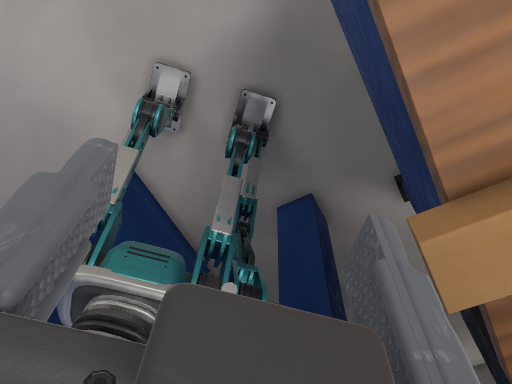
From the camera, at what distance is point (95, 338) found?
2.68 inches

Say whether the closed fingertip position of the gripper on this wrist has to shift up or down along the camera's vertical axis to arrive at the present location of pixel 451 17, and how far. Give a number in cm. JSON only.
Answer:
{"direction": "up", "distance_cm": 16.6}

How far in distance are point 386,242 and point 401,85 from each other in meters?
0.342

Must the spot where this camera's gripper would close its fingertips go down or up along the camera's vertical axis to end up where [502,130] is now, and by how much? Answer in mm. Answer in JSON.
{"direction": "up", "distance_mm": 71}

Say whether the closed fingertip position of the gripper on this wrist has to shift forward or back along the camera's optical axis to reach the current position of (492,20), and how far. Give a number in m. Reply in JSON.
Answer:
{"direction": "forward", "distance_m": 0.218}

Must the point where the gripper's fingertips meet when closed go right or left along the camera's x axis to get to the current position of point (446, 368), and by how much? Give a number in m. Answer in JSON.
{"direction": "right", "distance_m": 0.053}

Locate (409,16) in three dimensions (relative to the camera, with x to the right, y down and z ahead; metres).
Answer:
(0.140, -0.160, 0.377)

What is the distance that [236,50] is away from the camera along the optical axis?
1243 millimetres

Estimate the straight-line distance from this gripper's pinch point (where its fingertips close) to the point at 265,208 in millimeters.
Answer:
1368

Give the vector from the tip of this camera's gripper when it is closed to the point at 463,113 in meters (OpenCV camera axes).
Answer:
(0.219, -0.087, 0.263)

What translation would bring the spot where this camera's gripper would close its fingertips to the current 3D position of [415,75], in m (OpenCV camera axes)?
(0.163, -0.121, 0.245)

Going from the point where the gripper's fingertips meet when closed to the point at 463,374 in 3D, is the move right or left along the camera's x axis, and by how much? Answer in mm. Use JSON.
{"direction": "right", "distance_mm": 57}

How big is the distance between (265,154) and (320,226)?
1.007 ft

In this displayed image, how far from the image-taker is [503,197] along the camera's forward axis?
0.437 meters

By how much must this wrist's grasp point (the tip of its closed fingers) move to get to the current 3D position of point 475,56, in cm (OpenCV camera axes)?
(21.6, -13.6, 23.4)

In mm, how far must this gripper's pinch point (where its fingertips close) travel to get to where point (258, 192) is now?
1333

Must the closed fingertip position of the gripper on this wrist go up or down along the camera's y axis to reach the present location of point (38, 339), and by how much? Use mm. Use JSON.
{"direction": "down", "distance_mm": 16}

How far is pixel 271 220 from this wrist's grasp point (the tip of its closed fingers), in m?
1.398

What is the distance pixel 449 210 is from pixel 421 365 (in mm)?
403

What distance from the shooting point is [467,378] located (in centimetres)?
9.9
